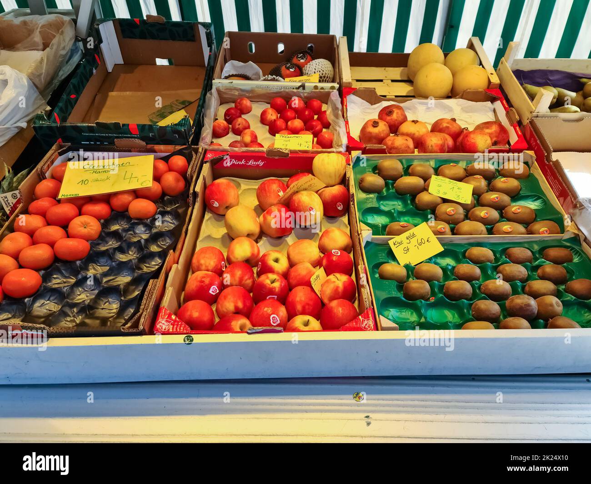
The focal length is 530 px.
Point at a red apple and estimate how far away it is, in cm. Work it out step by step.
Pixel: (232, 324)
Edges: (213, 326), (250, 322)
Apparent span = √((250 − 213)² + (326 − 322)²) = 37 px
True span ≈ 6.2 cm
Distance from the camera = focal length × true span ÷ apparent span = 530 × 6.2 ÷ 37 = 88.8 cm
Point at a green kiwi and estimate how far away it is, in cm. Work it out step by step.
Pixel: (508, 228)
Edges: (492, 228), (526, 230)
Apparent span = √((526 − 492)² + (230 − 228)²) = 34 px
True span ≈ 6.7 cm
Distance from the camera = focal length × true span ÷ apparent span = 530 × 6.7 ÷ 34 = 104.4 cm
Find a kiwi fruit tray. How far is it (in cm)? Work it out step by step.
Pixel: (449, 212)
Edges: (355, 188), (561, 215)
Apparent span = √((561 − 355)² + (215 − 188)²) = 208 px
True span ≈ 43.0 cm
Distance from the camera = focal length × true span ÷ apparent span = 530 × 43.0 ÷ 208 = 109.6 cm
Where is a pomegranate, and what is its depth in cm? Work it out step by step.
Pixel: (494, 132)
Edges: (480, 123), (508, 141)
Apparent span = √((508 − 480)² + (141 − 123)²) = 33 px
True span ≈ 7.7 cm
Distance from the camera = focal length × true span ÷ apparent span = 530 × 7.7 ÷ 33 = 123.7 cm
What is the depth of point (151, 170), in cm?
110.7
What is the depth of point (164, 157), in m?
1.169
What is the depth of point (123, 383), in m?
0.891
